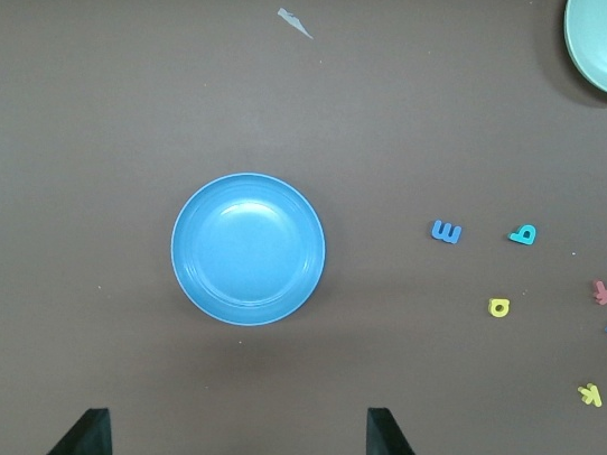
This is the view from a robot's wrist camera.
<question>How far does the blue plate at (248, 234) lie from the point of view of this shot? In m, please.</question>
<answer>Approximately 0.57 m</answer>
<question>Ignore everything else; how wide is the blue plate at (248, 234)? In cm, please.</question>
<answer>Approximately 20 cm</answer>
